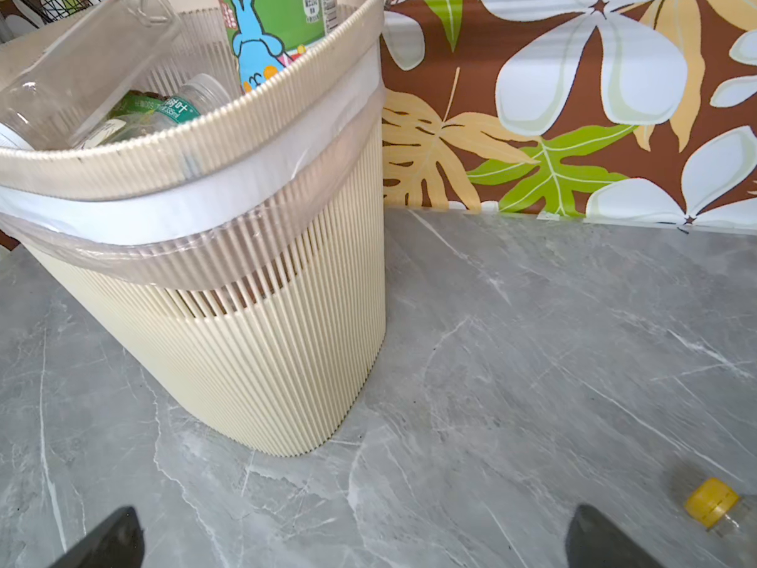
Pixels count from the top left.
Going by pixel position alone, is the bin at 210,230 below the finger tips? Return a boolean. False.
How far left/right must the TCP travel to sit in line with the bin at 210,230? Relative to the jaws, the side-to-side position of the bin at 210,230 is 6.4 centimeters to the left.
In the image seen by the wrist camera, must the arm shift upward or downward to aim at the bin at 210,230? For the fingers to point right at the bin at 210,230, the wrist-cam view says move up.
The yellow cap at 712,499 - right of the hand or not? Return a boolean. true
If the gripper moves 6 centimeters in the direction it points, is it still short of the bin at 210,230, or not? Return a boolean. true
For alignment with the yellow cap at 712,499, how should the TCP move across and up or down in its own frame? To line the gripper up with the yellow cap at 712,499 in its own frame, it should move 24.0 centimeters to the right and 15.3 centimeters down.
